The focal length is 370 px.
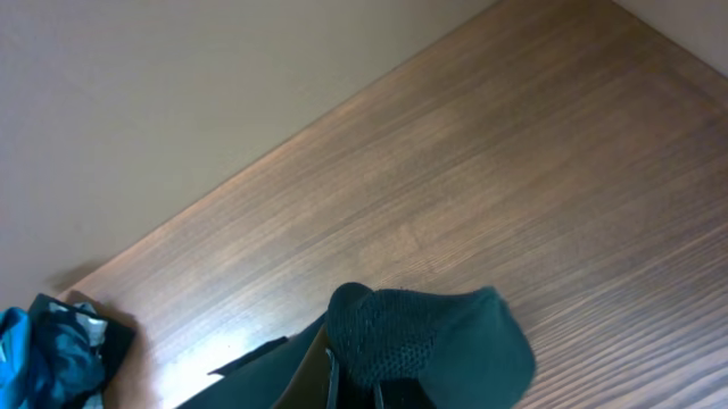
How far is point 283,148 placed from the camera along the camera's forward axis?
0.741m

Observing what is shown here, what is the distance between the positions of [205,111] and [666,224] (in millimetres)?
686

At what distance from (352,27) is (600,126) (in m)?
0.413

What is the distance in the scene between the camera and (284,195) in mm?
697

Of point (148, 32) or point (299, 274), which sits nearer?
point (148, 32)

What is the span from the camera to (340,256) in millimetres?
613

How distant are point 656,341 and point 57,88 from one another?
806 millimetres

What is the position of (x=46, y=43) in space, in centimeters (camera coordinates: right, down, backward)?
(-36.6, -18.6, -42.6)

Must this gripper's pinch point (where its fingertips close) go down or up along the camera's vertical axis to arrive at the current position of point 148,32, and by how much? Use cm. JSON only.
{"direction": "up", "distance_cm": 25.3}

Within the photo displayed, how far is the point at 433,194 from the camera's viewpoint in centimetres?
59.7

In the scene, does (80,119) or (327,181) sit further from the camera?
(327,181)

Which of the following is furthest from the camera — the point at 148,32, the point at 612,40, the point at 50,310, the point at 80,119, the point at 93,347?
the point at 50,310

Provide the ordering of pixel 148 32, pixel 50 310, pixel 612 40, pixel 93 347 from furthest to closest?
1. pixel 50 310
2. pixel 93 347
3. pixel 612 40
4. pixel 148 32

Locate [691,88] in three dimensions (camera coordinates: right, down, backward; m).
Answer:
(0.475, -0.166, -0.525)

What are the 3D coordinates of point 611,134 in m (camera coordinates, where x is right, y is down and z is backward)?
(0.369, -0.101, -0.538)

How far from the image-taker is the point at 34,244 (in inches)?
26.25

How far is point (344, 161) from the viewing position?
0.680 meters

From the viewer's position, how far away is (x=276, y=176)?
721mm

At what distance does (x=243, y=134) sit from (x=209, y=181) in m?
0.135

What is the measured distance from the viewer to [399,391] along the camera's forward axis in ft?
0.194

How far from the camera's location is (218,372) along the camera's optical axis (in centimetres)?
60.7

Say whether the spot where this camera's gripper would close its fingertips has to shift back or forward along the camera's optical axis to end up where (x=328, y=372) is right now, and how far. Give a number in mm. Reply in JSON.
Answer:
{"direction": "back", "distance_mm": 29}

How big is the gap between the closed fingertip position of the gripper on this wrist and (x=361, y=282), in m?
0.497

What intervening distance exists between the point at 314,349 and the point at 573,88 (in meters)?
0.654

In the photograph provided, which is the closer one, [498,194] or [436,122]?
[498,194]

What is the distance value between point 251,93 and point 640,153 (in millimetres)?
596

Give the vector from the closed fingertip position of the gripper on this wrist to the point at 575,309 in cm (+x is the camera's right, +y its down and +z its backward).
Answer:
(27.7, 10.3, -37.8)
